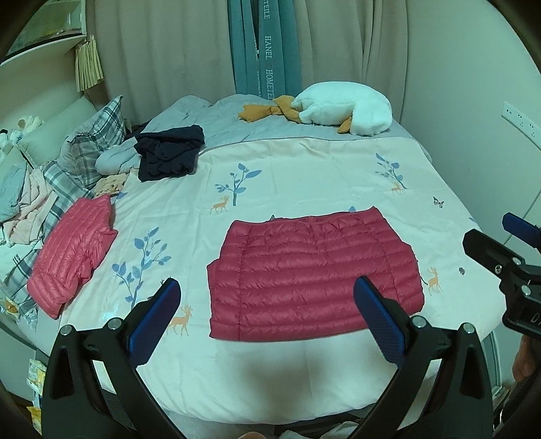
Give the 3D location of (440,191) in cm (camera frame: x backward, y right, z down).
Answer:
(-61.0, 68.3, -11.3)

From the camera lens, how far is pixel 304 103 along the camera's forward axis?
0.864 meters

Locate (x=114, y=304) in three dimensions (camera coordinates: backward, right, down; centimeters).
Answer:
(-40.0, -40.6, 22.3)

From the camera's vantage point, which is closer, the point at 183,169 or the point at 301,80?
the point at 183,169

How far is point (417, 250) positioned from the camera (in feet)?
1.509

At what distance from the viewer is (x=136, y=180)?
0.773 meters

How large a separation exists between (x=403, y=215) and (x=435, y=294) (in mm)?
272

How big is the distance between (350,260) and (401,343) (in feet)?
1.130

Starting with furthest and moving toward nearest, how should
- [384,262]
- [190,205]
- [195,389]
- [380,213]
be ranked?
[190,205] → [380,213] → [384,262] → [195,389]

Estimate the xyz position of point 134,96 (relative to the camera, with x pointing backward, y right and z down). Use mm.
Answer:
(-1124, -1024, -944)

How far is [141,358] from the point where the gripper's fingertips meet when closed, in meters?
0.091

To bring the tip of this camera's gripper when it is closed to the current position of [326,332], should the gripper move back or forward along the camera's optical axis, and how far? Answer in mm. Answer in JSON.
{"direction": "forward", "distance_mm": 189}

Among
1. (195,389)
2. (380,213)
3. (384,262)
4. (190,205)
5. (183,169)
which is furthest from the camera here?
(183,169)

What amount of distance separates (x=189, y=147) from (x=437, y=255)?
37.13 inches

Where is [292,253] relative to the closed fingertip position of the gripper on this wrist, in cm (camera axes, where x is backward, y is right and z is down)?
(-27.3, 4.7, 3.0)

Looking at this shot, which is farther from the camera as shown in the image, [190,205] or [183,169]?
[183,169]

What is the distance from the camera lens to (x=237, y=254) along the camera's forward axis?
431 millimetres

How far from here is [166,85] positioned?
1.145m

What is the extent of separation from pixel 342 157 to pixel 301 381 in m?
0.780

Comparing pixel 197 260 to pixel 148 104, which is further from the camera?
pixel 148 104

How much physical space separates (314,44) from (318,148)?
3.021 ft

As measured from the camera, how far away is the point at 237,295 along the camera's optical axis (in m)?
0.363

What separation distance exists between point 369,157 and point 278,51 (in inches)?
38.16

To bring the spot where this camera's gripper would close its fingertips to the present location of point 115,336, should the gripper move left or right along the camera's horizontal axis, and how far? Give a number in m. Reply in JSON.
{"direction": "left", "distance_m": 0.058}

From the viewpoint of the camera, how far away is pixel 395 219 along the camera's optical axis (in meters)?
0.544

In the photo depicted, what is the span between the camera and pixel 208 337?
0.358m

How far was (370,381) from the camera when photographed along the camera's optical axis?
0.265 m
